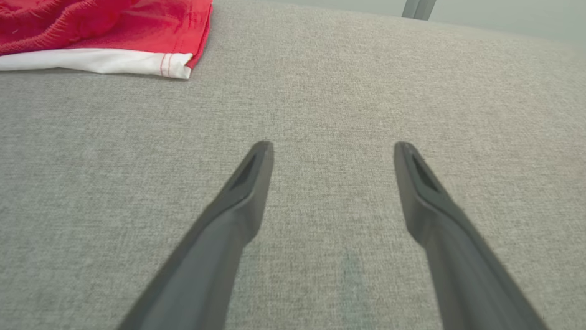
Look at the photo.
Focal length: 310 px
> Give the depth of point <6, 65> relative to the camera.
approximately 21.0 centimeters
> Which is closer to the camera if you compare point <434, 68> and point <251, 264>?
point <251, 264>
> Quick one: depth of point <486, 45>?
approximately 31.1 centimeters
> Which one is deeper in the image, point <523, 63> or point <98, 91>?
point <523, 63>
